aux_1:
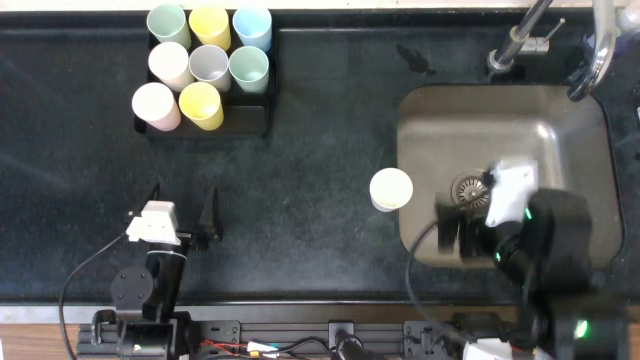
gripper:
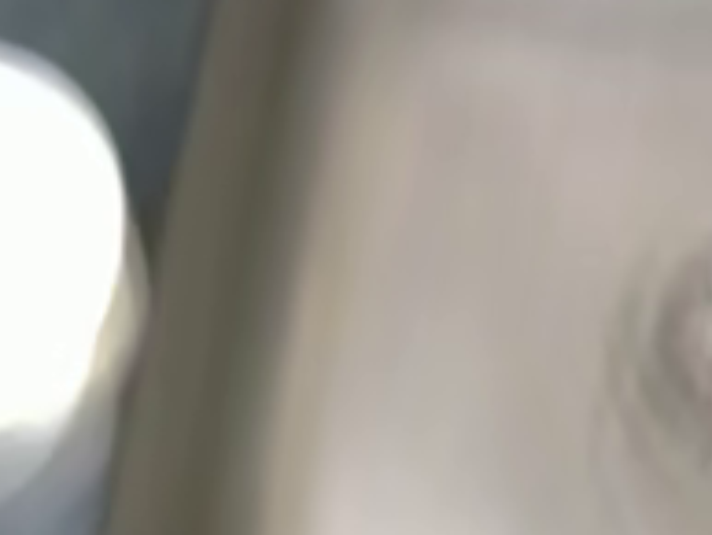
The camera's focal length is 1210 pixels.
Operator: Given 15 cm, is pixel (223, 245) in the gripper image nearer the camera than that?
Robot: No.
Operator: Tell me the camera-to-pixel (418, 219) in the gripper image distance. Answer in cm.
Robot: 38.9
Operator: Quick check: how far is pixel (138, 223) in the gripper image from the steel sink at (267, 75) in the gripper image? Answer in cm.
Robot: 7.1
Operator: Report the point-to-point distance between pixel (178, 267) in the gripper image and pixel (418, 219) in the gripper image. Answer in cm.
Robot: 8.0
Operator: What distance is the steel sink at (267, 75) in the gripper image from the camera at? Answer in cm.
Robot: 39.4
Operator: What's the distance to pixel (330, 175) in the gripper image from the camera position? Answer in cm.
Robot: 39.6
